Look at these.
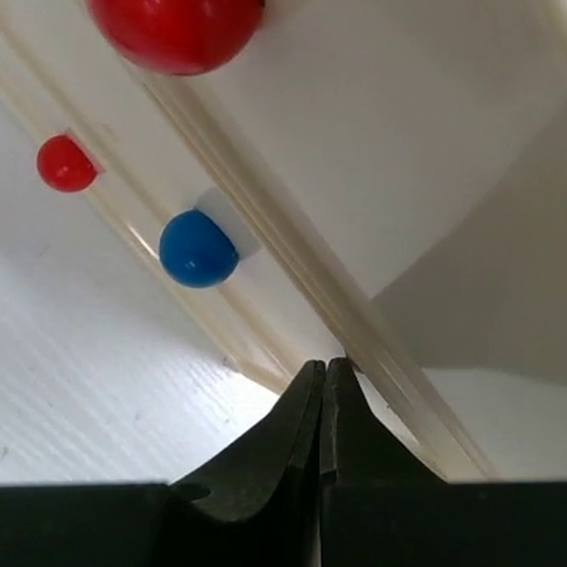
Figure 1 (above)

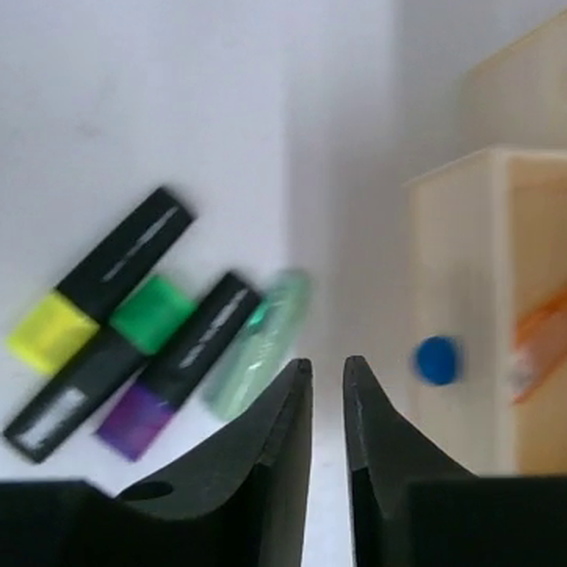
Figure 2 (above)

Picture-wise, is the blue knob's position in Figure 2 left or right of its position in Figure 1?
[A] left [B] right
B
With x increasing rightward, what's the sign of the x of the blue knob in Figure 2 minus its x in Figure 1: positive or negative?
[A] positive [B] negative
A
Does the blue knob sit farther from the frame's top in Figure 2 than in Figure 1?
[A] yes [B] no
A
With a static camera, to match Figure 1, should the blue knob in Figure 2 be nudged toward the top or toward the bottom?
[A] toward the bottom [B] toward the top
B
